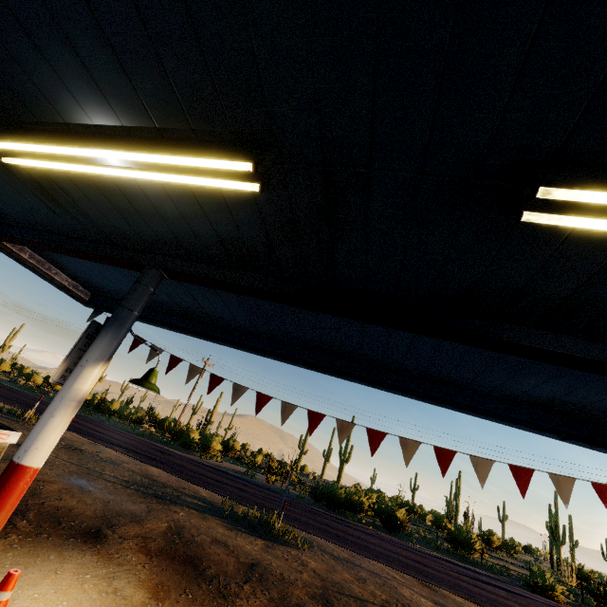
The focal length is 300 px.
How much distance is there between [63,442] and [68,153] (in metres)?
13.6

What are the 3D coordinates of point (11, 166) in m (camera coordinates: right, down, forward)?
(-3.37, -1.58, 3.51)

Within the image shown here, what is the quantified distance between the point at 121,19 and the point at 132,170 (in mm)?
1143

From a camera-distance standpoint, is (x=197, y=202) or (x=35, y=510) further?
(x=35, y=510)

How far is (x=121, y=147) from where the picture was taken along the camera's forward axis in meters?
2.48

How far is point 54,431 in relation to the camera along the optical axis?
325 cm

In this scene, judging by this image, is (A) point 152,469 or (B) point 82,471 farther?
(A) point 152,469

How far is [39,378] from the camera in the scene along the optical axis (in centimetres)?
3862

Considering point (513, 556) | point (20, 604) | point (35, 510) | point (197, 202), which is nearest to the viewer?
point (197, 202)

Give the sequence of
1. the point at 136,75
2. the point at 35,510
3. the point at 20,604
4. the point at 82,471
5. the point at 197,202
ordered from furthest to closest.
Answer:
the point at 82,471
the point at 35,510
the point at 20,604
the point at 197,202
the point at 136,75

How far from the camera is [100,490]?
808cm

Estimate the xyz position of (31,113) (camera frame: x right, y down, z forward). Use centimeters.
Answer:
(-237, -166, 265)

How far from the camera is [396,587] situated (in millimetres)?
8383

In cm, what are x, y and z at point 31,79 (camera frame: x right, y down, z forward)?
(-208, -172, 233)

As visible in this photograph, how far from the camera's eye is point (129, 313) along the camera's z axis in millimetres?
3873

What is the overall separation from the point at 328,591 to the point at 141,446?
15401mm

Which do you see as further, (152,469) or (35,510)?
(152,469)

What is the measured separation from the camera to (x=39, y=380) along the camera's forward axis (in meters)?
38.2

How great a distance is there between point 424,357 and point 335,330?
1.32 meters

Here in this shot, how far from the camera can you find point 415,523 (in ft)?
107

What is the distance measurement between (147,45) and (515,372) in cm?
481

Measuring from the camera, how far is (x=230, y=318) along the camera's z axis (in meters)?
5.59

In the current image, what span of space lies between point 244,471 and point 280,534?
15011mm
